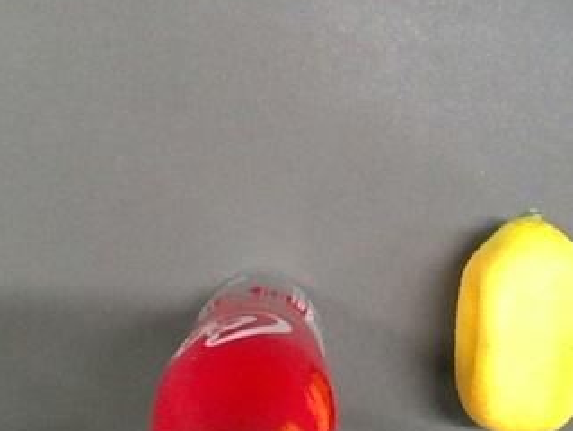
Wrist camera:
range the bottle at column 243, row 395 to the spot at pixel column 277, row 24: 177 mm.
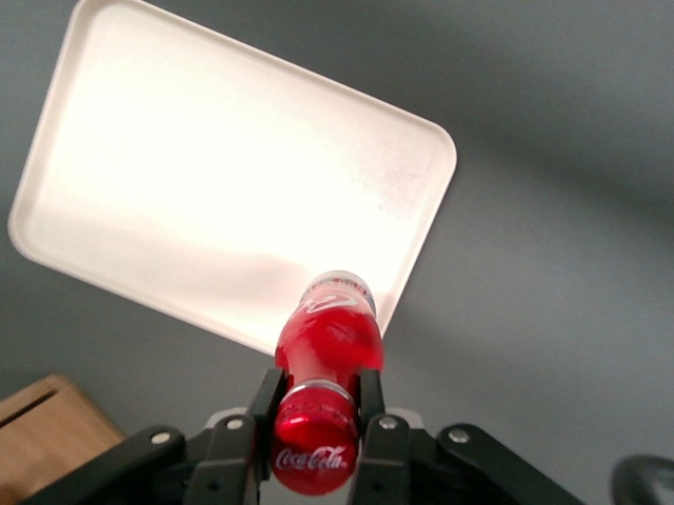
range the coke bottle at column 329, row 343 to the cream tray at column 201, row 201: 275 mm.
